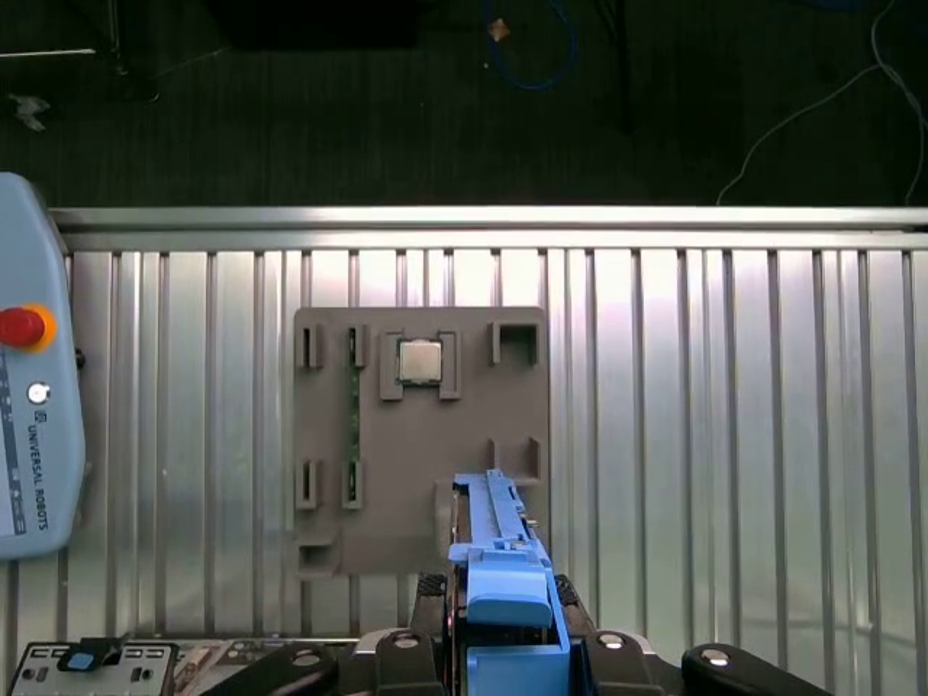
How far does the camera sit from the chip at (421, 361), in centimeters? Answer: 45.7 cm
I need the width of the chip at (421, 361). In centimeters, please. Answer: 3.5 cm
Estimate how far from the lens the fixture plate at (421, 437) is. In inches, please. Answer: 18.3 in
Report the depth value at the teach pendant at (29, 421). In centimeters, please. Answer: 43.0 cm
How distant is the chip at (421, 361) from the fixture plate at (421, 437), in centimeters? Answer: 6.2 cm
